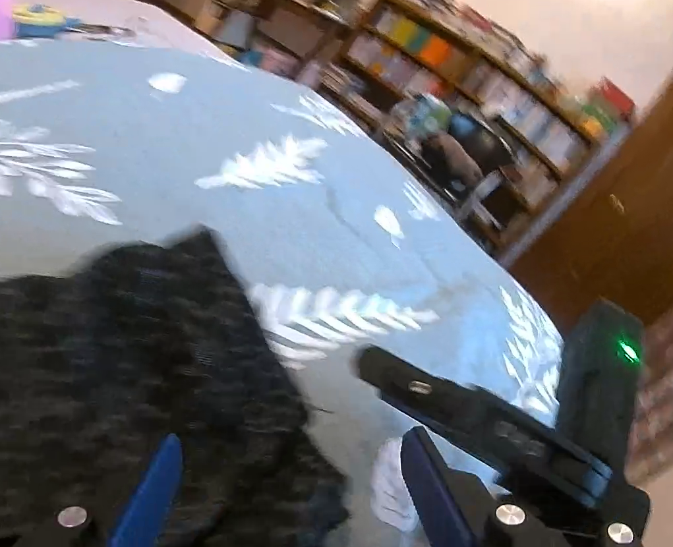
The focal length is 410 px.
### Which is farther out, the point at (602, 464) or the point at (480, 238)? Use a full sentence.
Between the point at (480, 238) and the point at (602, 464), the one that lies farther from the camera is the point at (480, 238).

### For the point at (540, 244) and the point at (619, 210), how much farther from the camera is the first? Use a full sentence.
The extra depth of the point at (540, 244) over the point at (619, 210) is 0.28 m.

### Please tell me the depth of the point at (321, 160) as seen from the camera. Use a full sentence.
The point at (321, 160) lies at roughly 0.62 m from the camera.

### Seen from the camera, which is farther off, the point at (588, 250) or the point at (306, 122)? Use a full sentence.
Of the point at (588, 250) and the point at (306, 122), the one with the larger depth is the point at (588, 250).

